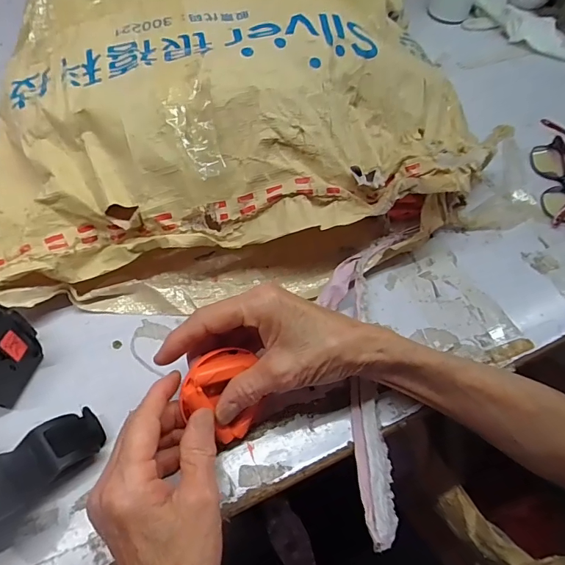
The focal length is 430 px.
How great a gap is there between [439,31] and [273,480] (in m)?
0.719

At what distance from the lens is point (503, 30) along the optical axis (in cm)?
67.6

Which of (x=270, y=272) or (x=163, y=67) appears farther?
(x=270, y=272)

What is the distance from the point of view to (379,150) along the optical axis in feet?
1.236

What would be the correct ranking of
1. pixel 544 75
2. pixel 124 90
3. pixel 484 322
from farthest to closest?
pixel 544 75 > pixel 484 322 > pixel 124 90

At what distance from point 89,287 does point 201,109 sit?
6.71 inches

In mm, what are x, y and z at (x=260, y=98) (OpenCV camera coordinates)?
(-17, -141, 330)

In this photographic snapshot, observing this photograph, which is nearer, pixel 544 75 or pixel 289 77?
pixel 289 77

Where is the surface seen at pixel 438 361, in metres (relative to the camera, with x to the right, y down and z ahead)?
(0.107, 0.054, 0.290)

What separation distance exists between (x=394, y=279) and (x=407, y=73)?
0.628 ft

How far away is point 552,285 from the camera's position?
39.6 centimetres

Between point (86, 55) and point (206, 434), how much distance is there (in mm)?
317

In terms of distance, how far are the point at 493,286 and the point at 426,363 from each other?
15.4 cm

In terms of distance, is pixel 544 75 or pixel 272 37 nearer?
pixel 272 37

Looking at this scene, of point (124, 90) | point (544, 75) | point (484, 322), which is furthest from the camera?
point (544, 75)

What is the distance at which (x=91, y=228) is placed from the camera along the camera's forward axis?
0.350 m

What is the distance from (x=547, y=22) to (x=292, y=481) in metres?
0.799

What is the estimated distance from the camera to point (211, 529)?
239 mm

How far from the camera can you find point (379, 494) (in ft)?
0.949

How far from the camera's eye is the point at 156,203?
1.119ft

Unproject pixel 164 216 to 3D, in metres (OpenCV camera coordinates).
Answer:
(-0.094, -0.052, 0.345)

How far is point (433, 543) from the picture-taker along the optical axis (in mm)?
759

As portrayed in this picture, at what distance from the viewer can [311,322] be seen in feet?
0.905
